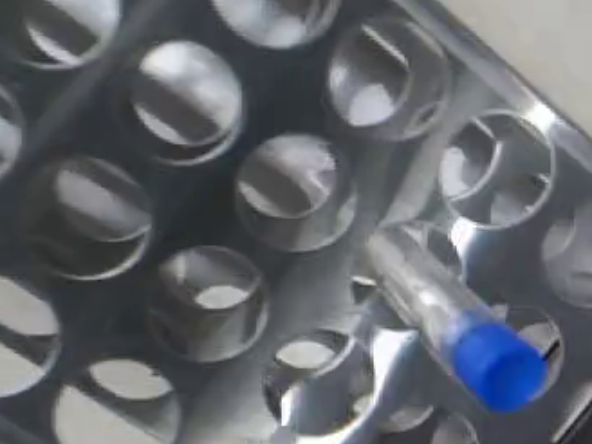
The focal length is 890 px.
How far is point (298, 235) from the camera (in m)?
0.163
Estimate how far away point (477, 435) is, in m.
0.174
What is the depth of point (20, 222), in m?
0.153
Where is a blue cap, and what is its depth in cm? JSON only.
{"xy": [497, 363], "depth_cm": 13.5}
